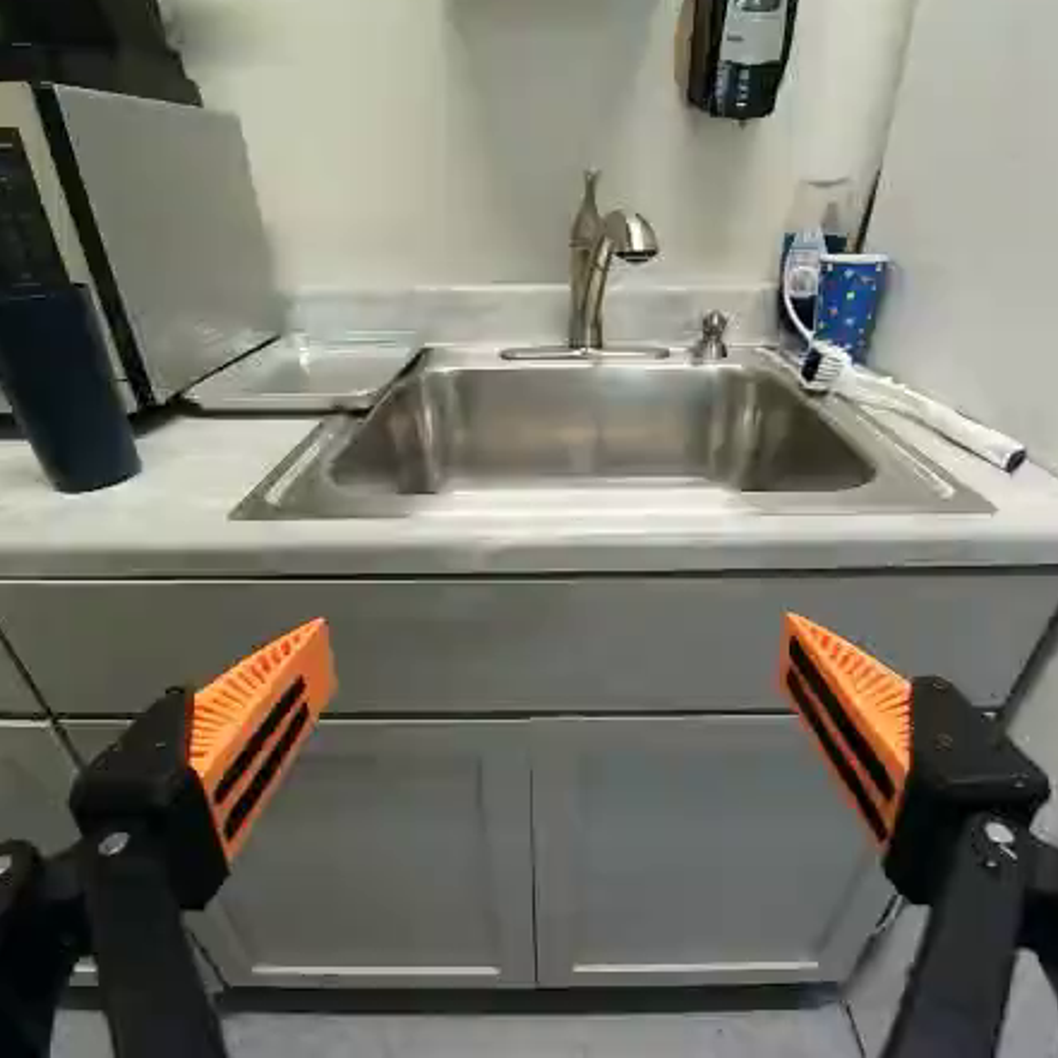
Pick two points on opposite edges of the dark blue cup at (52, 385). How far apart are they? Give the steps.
Physical size ≈ 8.0 cm
Opposite edges: (11, 406), (109, 357)
Size in pixels = √((109 − 11)² + (406 − 357)²) = 110 px
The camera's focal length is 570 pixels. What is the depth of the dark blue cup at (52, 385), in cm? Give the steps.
Depth = focal length × physical size ÷ size in pixels = 570 × 8.0 ÷ 110 = 41.5 cm
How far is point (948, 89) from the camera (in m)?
0.61
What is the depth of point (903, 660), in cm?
46.1
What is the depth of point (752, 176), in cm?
79.9
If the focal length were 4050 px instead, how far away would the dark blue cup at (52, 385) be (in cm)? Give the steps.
Depth = focal length × physical size ÷ size in pixels = 4050 × 8.0 ÷ 110 = 294.5 cm
